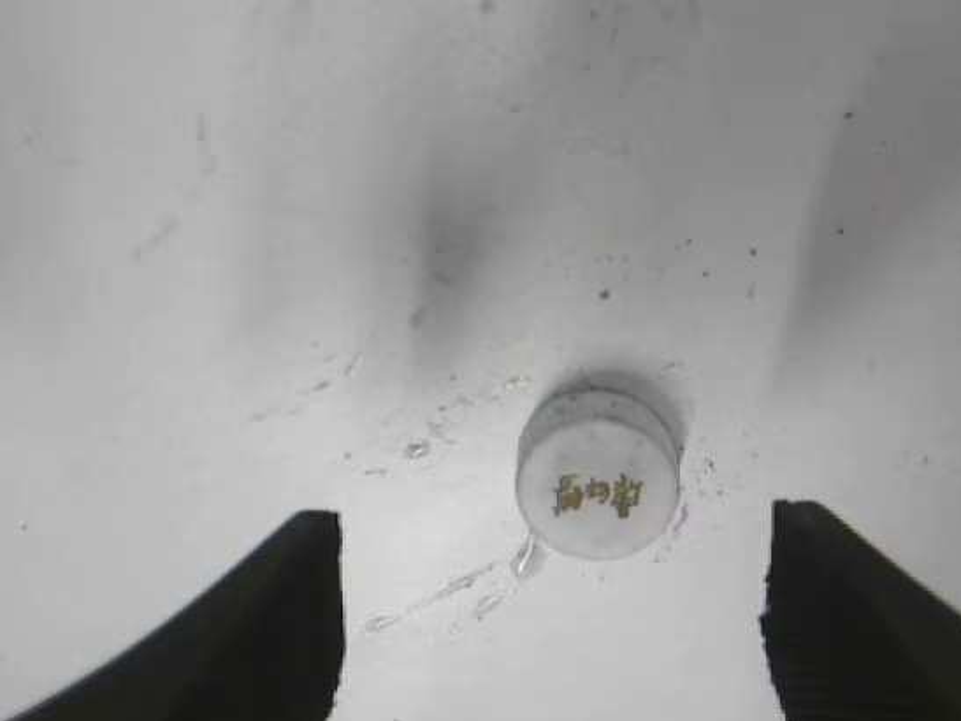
Are the gripper fingertips closer than 10 millimeters to the cap? Answer: Nope
